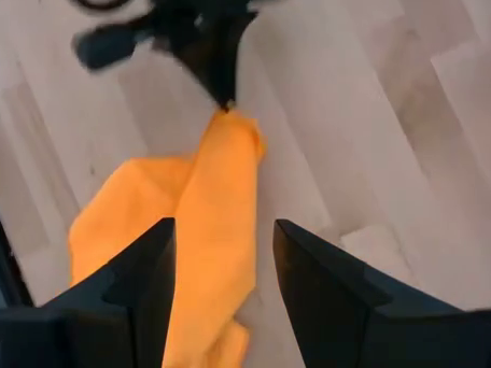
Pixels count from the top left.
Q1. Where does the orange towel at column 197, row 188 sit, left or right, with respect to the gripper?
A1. Left!

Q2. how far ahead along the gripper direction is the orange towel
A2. 211 millimeters.

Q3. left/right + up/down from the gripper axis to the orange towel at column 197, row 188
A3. 15 millimeters to the left, 74 millimeters down.

